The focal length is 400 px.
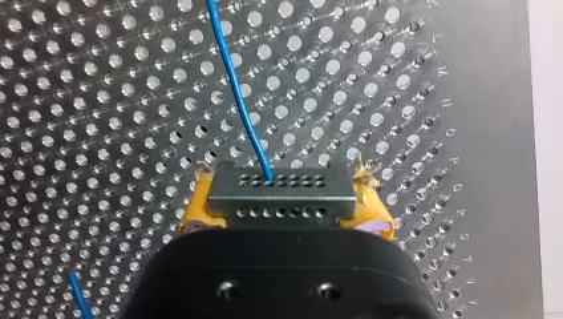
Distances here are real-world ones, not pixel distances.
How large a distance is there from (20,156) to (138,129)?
0.105 metres

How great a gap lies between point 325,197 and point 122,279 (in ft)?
0.965

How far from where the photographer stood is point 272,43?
9.85 inches

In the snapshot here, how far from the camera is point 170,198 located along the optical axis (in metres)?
0.309

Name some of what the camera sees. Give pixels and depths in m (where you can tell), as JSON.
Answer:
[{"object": "grey connector", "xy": [279, 190], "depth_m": 0.119}, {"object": "blue cable", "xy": [238, 96]}]

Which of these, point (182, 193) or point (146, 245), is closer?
point (182, 193)

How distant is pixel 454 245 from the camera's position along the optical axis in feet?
0.948

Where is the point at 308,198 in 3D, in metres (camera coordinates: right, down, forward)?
(0.008, 0.010, 0.115)

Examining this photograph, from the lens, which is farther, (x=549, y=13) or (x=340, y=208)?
(x=549, y=13)

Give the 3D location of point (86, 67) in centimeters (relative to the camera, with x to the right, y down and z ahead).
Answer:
(-13.4, -6.7, 27.6)

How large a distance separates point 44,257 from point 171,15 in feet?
0.814

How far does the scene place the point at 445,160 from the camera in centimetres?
26.4

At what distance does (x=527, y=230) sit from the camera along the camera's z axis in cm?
27.6

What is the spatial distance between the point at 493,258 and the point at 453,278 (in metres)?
0.032

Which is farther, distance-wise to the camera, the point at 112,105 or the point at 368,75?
the point at 112,105

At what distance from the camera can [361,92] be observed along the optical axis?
0.833 feet

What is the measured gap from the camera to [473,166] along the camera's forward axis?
26.3 centimetres

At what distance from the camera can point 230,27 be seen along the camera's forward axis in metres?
0.250
